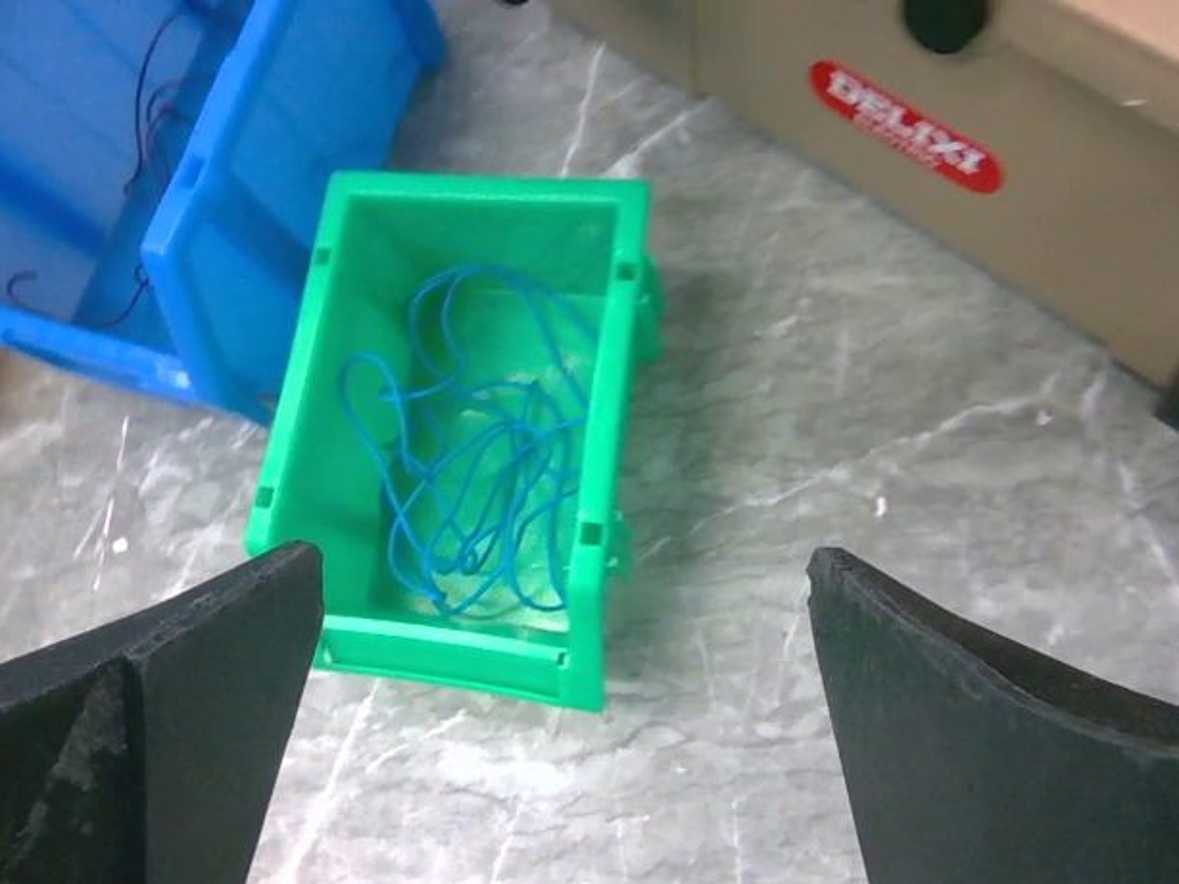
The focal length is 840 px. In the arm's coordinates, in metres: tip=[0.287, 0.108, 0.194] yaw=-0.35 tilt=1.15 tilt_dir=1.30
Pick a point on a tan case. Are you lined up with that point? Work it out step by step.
Tan case: at (1078, 123)
Going straight down, the gripper lands at: (666, 630)
Gap right in the picture ≈ 0.130 m
Gap up in the picture ≈ 0.130 m
Picture right, in the arm's axes = (cos(yaw), sin(yaw)) = (cos(-0.35), sin(-0.35)) = (0.939, -0.343)
Picture up, in the arm's axes = (-sin(yaw), cos(yaw)) = (0.343, 0.939)
Move = gap right × picture right + gap up × picture up = 0.130 × (0.939, -0.343) + 0.130 × (0.343, 0.939) = (0.167, 0.077) m
Goal = tip + move = (0.287, 0.108) + (0.167, 0.077) = (0.454, 0.185) m
Distance to move = √(0.167² + 0.077²) = 0.184 m
Lined up (within 0.02 m)? 0.184 ≥ 0.02, so no
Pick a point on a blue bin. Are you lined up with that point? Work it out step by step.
Blue bin: at (95, 152)
Going straight down, the gripper lands at: (666, 630)
Gap right in the picture ≈ -0.264 m
Gap up in the picture ≈ 0.223 m
Picture right, in the arm's axes = (cos(yaw), sin(yaw)) = (cos(-0.35), sin(-0.35)) = (0.939, -0.343)
Picture up, in the arm's axes = (-sin(yaw), cos(yaw)) = (0.343, 0.939)
Move = gap right × picture right + gap up × picture up = -0.264 × (0.939, -0.343) + 0.223 × (0.343, 0.939) = (-0.171, 0.300) m
Goal = tip + move = (0.287, 0.108) + (-0.171, 0.300) = (0.116, 0.408) m
Distance to move = √((-0.171)² + 0.300²) = 0.345 m
Lined up (within 0.02 m)? 0.345 ≥ 0.02, so no
